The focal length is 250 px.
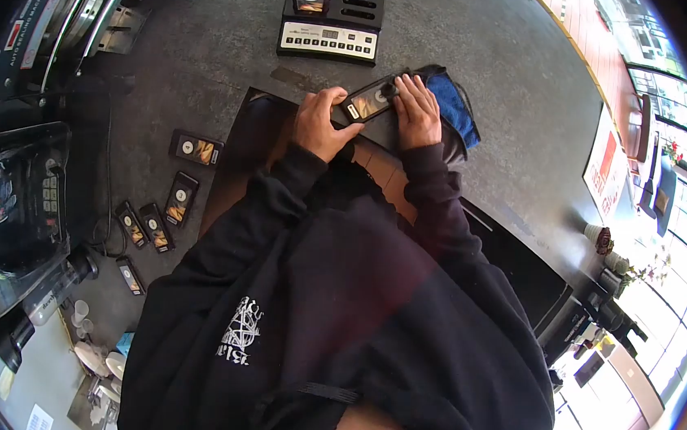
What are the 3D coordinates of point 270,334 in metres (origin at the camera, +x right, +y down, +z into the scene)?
(-0.063, 0.103, 0.193)

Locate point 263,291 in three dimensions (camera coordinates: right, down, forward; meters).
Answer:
(-0.081, 0.076, 0.235)

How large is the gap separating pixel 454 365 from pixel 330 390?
0.10 metres

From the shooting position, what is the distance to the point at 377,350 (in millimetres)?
167

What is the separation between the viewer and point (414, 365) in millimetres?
157

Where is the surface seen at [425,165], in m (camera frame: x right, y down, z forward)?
(0.115, -0.070, 0.332)

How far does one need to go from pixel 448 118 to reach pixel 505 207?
0.788 feet

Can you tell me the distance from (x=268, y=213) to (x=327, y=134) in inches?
5.18

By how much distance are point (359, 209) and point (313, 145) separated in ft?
0.34

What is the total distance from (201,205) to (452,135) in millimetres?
434

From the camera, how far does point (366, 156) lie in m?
1.20

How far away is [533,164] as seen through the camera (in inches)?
16.62

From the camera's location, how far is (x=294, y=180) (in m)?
0.33

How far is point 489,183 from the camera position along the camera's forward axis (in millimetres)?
430

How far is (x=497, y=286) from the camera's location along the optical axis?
25.8 centimetres

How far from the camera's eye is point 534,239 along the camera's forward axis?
1.637 feet

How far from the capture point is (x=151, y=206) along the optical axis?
35.8 cm
